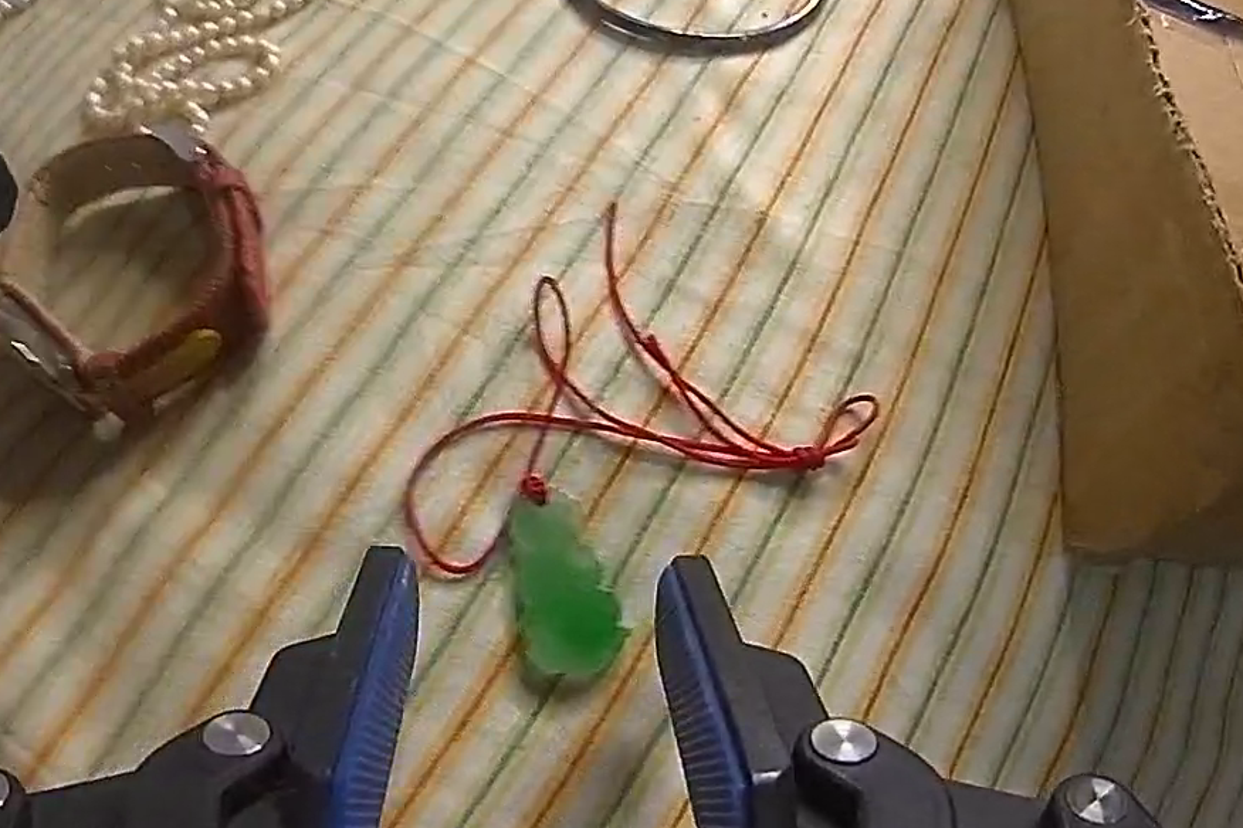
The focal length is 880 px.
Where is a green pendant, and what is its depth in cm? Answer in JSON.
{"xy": [569, 614], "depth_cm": 13.6}
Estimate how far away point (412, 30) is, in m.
0.196
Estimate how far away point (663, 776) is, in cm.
12.5
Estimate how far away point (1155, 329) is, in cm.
10.8
